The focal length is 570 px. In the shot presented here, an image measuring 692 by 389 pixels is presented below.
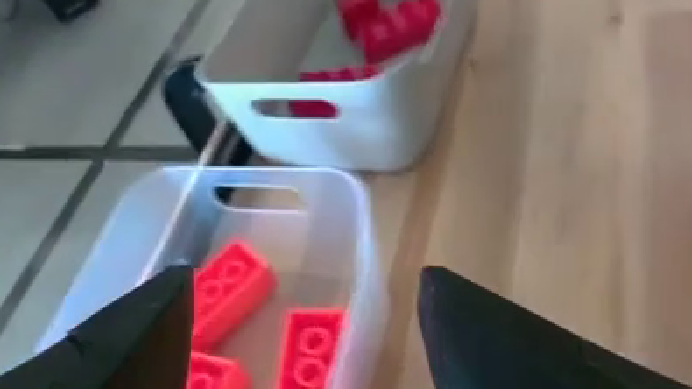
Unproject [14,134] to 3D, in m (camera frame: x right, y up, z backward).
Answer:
(-1.390, 0.255, -2.212)

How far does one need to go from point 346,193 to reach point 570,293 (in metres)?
0.115

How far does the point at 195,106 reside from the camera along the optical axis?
1.492 ft

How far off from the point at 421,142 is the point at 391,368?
0.446ft

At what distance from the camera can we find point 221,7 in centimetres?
235.4

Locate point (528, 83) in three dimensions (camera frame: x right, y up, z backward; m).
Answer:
(0.113, 0.070, -0.376)

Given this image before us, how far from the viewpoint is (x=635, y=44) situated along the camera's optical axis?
371 mm

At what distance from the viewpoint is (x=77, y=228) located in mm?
1694

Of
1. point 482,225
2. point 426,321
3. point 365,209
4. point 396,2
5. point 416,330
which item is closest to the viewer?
point 426,321

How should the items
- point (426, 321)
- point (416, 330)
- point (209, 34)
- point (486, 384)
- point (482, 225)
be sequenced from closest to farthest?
point (486, 384) < point (426, 321) < point (416, 330) < point (482, 225) < point (209, 34)

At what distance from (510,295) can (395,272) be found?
2.36 inches

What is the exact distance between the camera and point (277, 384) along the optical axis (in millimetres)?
262

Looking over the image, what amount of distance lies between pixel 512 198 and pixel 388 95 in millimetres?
89

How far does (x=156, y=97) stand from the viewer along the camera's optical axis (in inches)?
80.53

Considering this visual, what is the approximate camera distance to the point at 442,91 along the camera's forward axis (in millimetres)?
367

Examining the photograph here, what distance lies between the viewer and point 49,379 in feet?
0.193

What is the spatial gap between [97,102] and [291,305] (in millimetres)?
2137

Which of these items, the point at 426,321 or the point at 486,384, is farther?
the point at 426,321

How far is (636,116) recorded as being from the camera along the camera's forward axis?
33.6cm

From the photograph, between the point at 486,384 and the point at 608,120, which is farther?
the point at 608,120

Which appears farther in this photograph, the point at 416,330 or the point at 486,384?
the point at 416,330

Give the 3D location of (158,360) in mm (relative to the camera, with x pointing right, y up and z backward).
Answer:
(-26, -23, -75)

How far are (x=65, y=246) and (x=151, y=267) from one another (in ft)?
5.052
